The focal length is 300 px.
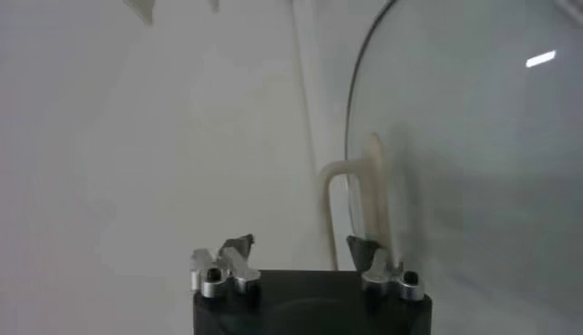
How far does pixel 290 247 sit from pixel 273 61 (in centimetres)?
35.0

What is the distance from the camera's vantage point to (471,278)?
6.95 inches

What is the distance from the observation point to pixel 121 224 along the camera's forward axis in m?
0.535

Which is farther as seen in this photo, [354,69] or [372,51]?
[354,69]

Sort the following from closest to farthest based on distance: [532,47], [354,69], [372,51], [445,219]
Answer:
[532,47]
[445,219]
[372,51]
[354,69]

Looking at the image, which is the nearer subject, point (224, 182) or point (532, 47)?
point (532, 47)

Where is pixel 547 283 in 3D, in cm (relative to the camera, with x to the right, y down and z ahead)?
(11.1, 5.0, 13.0)

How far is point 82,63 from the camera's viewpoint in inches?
21.00

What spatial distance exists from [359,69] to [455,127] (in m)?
0.134

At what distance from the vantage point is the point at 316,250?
56.5 cm

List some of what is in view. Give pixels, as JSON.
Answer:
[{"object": "cream handle", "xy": [366, 195]}]

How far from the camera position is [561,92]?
113 millimetres

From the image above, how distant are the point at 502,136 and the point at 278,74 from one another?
1.553 ft

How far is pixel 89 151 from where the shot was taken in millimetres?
532

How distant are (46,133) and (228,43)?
1.183 ft

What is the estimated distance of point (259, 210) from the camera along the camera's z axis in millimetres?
557

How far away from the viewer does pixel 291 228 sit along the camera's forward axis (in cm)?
56.1

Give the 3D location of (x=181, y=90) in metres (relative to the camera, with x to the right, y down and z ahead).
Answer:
(-0.205, -0.144, 0.549)
